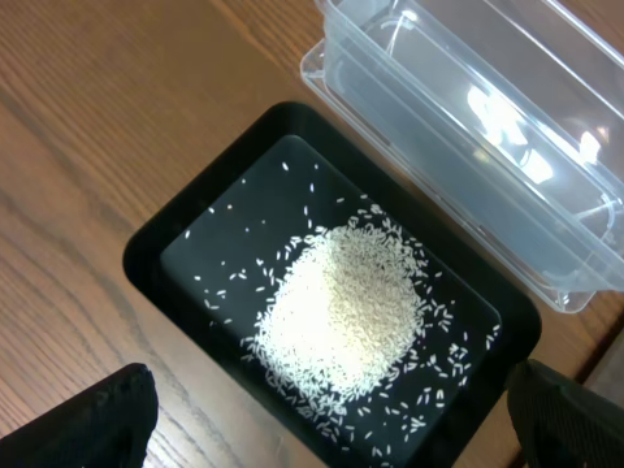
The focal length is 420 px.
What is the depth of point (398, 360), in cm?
33.4
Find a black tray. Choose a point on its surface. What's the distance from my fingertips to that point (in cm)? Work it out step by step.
Where the fingertips would meet: at (325, 384), depth ≈ 9.5 cm
Black tray: at (241, 234), depth ≈ 34.1 cm
Ahead = object depth − fingertip depth = 34.1 − 9.5 = 24.6 cm
Right of the fingertips ≈ -7.0 cm
Down from the fingertips ≈ -3.4 cm
Distance = √(ahead² + right² + down²) = √(24.6² + (-7.0)² + (-3.4)²) = 25.8 cm
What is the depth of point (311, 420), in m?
0.32
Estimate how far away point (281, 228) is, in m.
0.35
